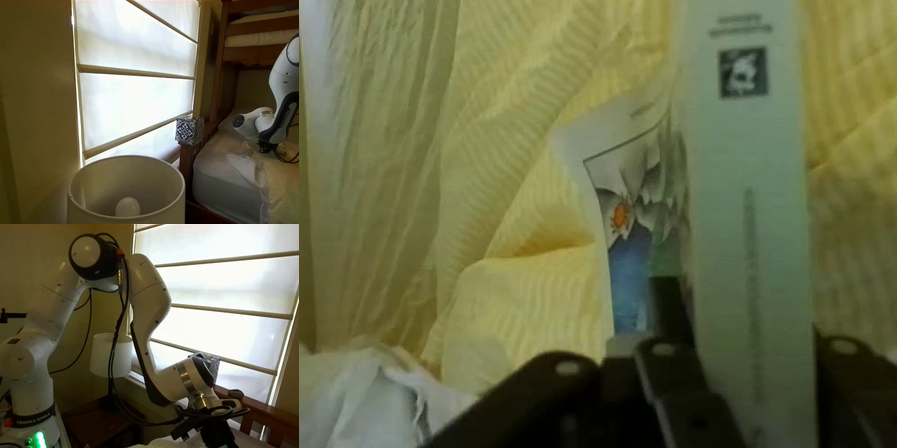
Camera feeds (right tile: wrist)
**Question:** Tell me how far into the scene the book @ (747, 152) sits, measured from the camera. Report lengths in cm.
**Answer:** I'd say 11.6 cm.

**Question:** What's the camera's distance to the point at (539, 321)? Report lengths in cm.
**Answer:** The camera is 32.2 cm from the point at (539, 321).

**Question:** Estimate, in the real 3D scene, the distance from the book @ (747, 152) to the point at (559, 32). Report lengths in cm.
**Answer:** About 23.6 cm.

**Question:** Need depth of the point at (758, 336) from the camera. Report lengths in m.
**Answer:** Roughly 0.117 m from the viewpoint.

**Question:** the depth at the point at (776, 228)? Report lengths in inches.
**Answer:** Looks like 4.6 in.

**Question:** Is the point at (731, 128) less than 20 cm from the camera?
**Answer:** Yes.

